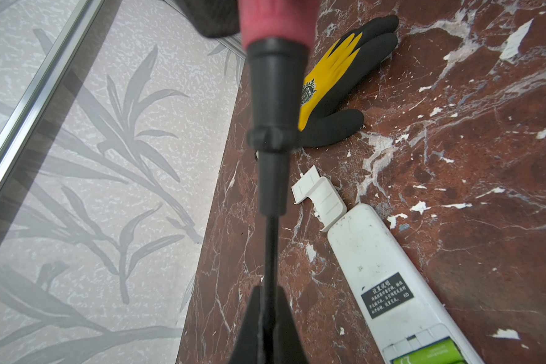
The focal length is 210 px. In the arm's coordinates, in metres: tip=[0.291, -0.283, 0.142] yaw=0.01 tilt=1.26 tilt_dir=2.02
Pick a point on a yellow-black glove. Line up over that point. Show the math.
Yellow-black glove: pixel (357, 52)
Spot straight below the gripper: (392, 308)
Offset right in the picture ≈ 0.047 m (measured in the arm's xy plane; from this camera angle, the point appears left of the landing spot)
Offset up in the picture ≈ 0.229 m
Picture right, in the arm's axes = (cos(yaw), sin(yaw)) = (cos(0.01), sin(0.01)) = (1.000, 0.010)
Picture up, in the arm's axes = (-sin(yaw), cos(yaw)) = (-0.010, 1.000)
Move = offset right × picture right + offset up × picture up = 0.047 × (1.000, 0.010) + 0.229 × (-0.010, 1.000) = (0.045, 0.229) m
Goal = tip + move = (0.291, -0.283) + (0.045, 0.229) = (0.336, -0.054) m
Length of the move = √(0.045² + 0.229²) = 0.233 m
Lined up before the move (within 0.02 m)? 0.233 ≥ 0.02, so no
